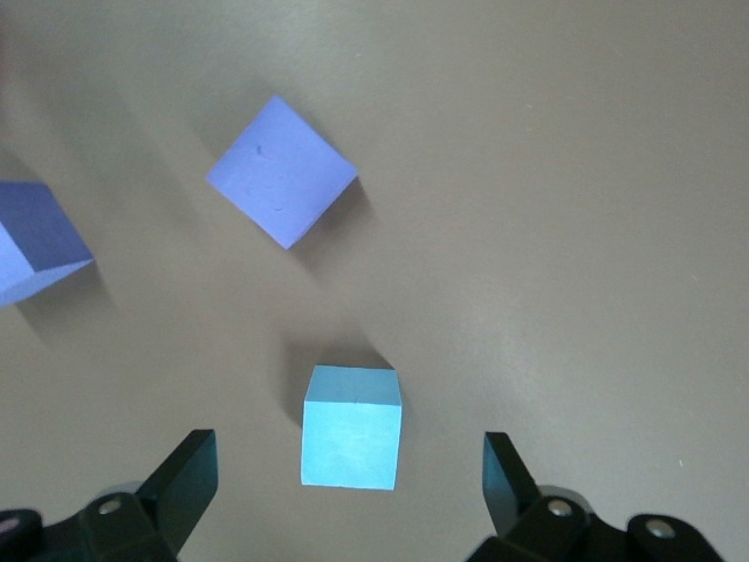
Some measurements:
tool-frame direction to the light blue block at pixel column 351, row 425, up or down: Down.
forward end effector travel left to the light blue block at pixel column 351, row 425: 11.2 centimetres.
